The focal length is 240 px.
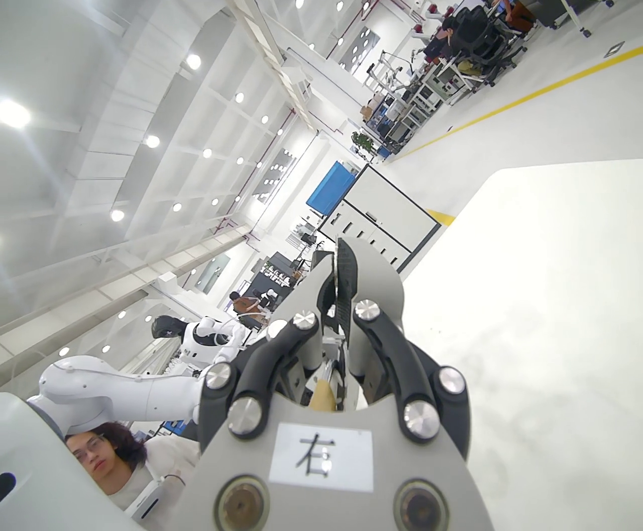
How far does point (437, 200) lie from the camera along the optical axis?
274.5cm

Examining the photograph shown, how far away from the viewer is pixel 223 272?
19.692 ft

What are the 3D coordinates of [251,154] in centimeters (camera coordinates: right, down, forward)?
(-183.8, -251.5, 609.2)

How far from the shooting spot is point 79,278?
3.703 metres

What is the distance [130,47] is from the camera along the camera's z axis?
2.414m

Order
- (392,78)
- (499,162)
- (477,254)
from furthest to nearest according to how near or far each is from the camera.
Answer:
(392,78)
(499,162)
(477,254)

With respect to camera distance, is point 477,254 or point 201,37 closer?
point 477,254

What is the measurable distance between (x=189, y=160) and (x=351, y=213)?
3749 mm

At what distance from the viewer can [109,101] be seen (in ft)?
8.458

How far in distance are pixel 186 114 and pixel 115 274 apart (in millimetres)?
3244

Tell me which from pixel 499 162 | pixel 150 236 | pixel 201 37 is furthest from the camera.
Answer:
pixel 150 236

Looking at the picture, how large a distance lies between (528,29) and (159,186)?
6376 millimetres

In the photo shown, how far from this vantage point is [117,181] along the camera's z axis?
334.5 centimetres

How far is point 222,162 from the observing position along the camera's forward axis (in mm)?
5269

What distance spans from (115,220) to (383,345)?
5.034 m

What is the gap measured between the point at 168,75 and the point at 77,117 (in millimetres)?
1221

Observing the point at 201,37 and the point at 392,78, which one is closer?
the point at 201,37

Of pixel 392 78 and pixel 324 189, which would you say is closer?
pixel 324 189

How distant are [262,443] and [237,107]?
5.608 m

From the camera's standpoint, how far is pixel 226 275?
236.00 inches

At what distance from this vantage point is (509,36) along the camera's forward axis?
10.566ft

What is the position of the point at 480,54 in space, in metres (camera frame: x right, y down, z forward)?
(2.340, -2.950, 3.368)

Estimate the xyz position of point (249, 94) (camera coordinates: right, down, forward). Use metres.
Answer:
(-1.480, -3.166, 4.681)
